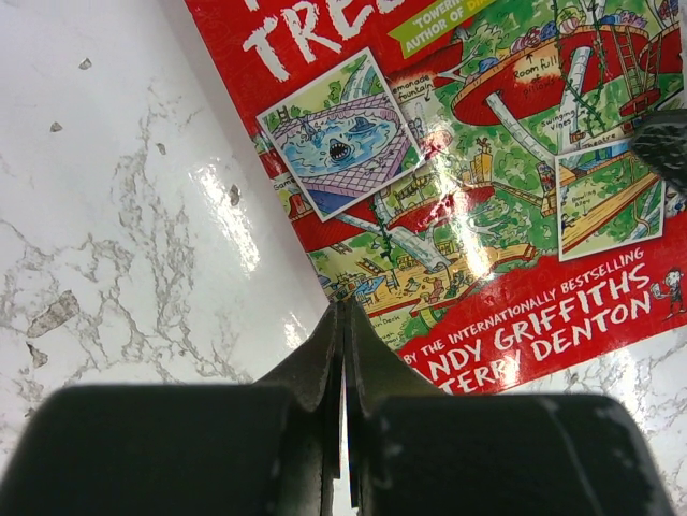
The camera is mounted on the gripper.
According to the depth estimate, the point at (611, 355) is 19.1 cm from the camera.
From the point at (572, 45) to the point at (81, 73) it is 14.9 cm.
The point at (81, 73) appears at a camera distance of 13.0 cm.
